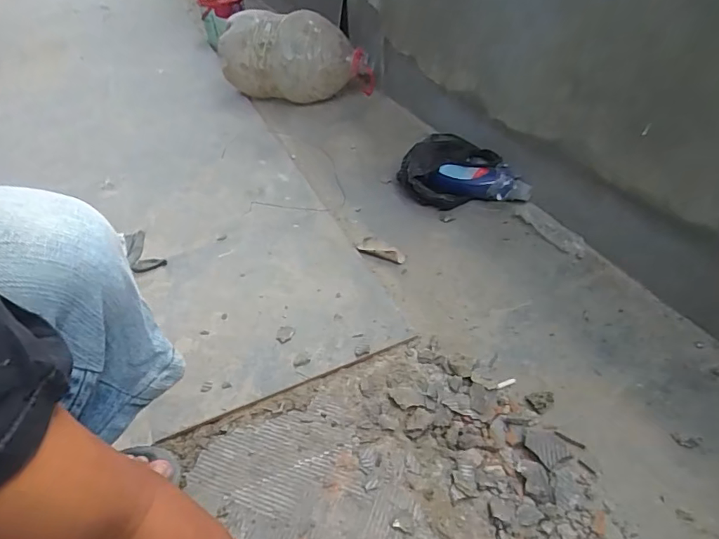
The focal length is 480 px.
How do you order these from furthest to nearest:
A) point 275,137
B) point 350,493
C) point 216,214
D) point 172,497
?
point 275,137 > point 216,214 > point 350,493 > point 172,497

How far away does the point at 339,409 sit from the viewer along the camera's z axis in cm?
65.4

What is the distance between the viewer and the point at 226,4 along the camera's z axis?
70.30 inches

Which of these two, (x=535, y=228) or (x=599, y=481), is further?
(x=535, y=228)

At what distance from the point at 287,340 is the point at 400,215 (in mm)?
410

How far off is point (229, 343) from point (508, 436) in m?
0.428

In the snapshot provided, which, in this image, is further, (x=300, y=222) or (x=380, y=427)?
(x=300, y=222)

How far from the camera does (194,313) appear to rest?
2.620ft

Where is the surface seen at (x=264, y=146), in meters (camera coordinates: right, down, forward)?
(-0.246, -0.319, 1.236)

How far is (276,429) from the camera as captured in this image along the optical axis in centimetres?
63.8

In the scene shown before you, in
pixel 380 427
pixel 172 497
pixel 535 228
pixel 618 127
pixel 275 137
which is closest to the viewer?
pixel 172 497

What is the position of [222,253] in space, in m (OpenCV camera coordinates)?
(-0.262, -0.030, 0.911)

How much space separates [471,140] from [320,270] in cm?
46.7

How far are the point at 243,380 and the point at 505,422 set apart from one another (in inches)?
14.44

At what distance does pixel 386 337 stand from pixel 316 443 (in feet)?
0.624

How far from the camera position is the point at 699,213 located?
0.675m

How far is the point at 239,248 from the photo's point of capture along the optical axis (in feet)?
3.061

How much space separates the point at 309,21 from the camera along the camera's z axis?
1341 millimetres

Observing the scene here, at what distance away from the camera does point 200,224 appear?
99.8 cm

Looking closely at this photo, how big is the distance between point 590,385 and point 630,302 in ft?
0.632

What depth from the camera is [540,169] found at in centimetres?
94.0

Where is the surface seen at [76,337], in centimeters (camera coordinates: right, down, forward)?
(-16.3, 3.9, 27.5)

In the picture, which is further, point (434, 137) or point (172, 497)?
point (434, 137)
